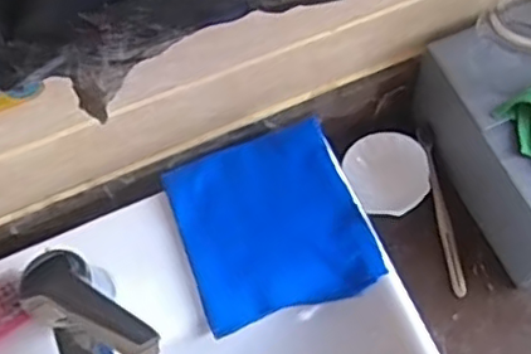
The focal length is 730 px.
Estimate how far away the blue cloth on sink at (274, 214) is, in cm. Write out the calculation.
Opposite edges: (188, 260), (355, 199)
Physical size ≈ 15.1 cm
Apparent size = √((355 - 188)² + (260 - 199)²) = 178 px
Distance from the camera = focal length · physical size / apparent size = 730 · 15.1 / 178 = 61.9 cm
